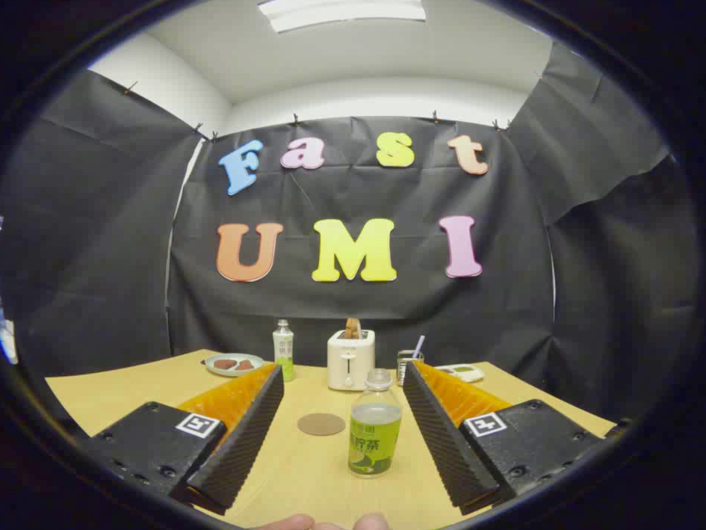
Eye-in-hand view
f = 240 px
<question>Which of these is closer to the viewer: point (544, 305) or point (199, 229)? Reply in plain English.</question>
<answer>Going with point (544, 305).</answer>
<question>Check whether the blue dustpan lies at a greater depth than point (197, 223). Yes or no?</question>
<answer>I can't find the blue dustpan in this picture.</answer>
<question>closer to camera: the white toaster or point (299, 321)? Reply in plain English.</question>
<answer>It looks like the white toaster is nearer.</answer>
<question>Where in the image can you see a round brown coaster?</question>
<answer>(322, 424)</answer>
